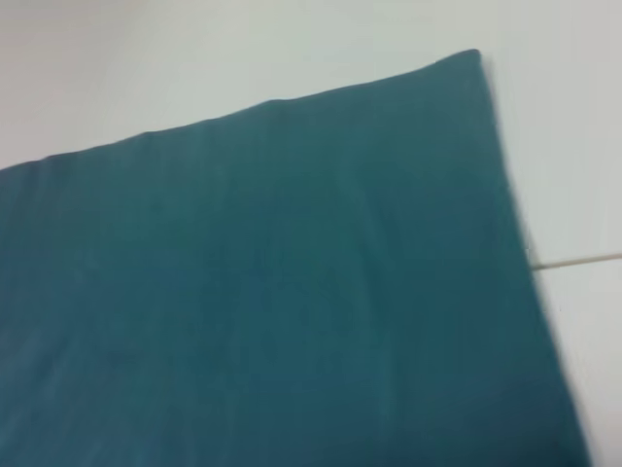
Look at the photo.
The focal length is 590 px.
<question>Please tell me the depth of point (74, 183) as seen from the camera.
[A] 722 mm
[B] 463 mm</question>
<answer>[B]</answer>
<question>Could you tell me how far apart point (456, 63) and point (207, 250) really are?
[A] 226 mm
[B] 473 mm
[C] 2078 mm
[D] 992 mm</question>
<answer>[A]</answer>
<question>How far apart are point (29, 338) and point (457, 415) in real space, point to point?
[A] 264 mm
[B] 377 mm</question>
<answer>[A]</answer>
